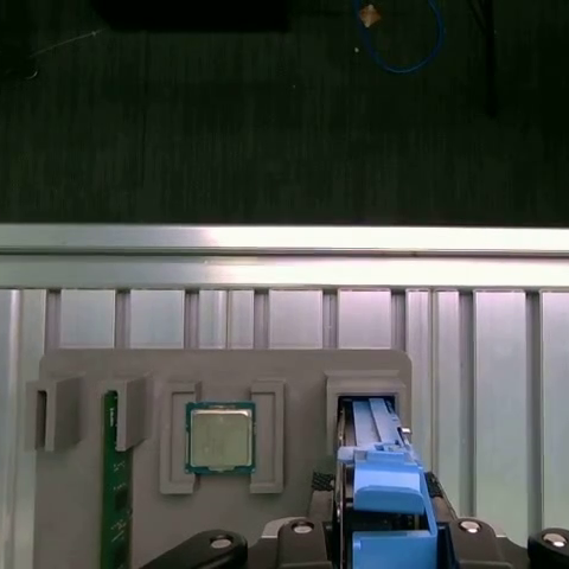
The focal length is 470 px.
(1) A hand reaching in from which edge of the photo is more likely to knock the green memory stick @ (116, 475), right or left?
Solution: left
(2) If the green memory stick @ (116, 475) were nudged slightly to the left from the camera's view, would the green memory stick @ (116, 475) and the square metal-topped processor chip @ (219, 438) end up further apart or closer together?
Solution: further apart
